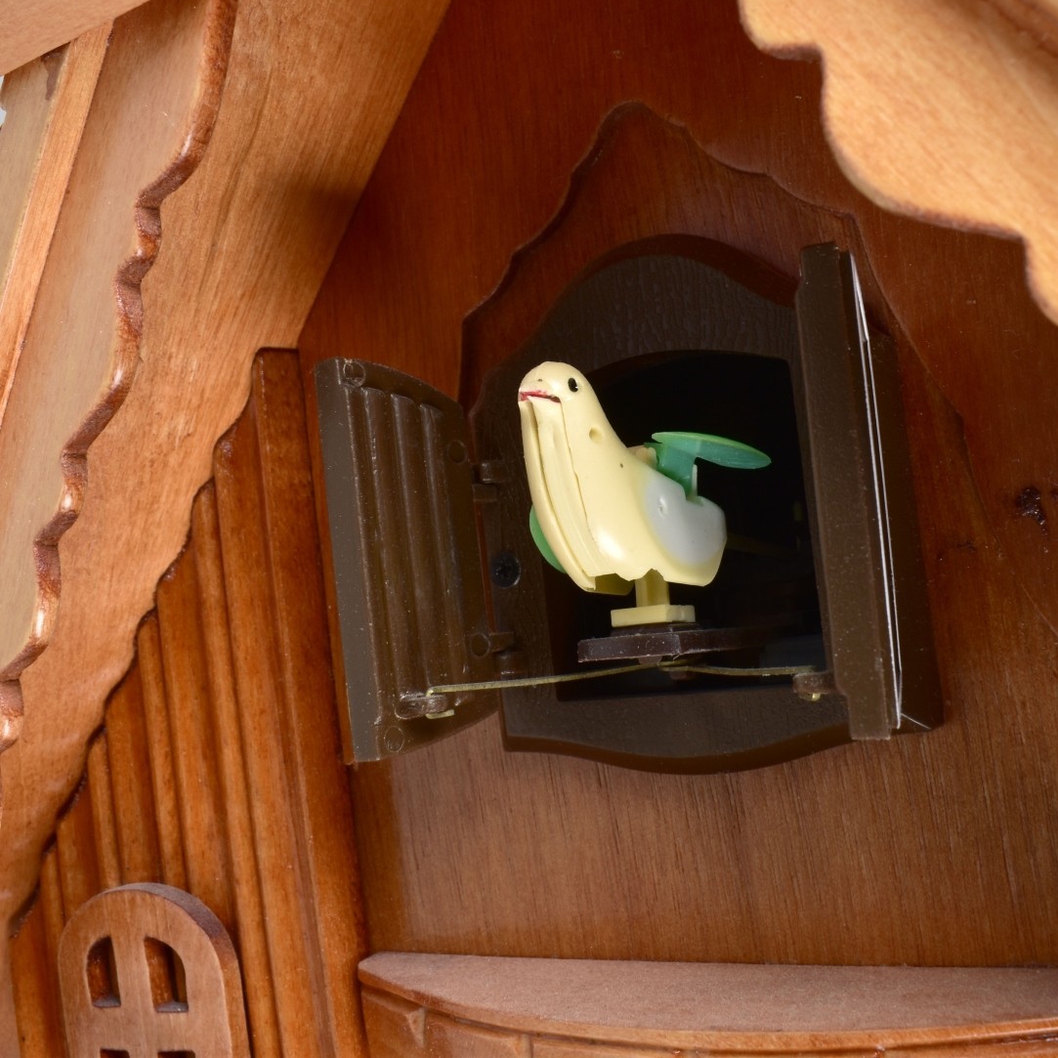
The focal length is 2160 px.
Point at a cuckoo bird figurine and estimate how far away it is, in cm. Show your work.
Pixel: (620, 497)
Edge pixels: (522, 380), (693, 619)
Size in pixels = √((693 − 522)² + (619 − 380)²) = 294 px
True size ≈ 4.1 cm
Distance from the camera = focal length × true size ÷ size in pixels = 2160 × 4.1 ÷ 294 = 30.1 cm
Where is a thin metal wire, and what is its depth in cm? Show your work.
Pixel: (617, 670)
Edge pixels: (428, 691), (815, 666)
Size in pixels = √((815 − 428)² + (691 − 666)²) = 388 px
True size ≈ 5.5 cm
Distance from the camera = focal length × true size ÷ size in pixels = 2160 × 5.5 ÷ 388 = 30.6 cm
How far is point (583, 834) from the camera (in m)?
0.331
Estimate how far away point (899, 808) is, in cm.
30.2
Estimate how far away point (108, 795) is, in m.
0.368
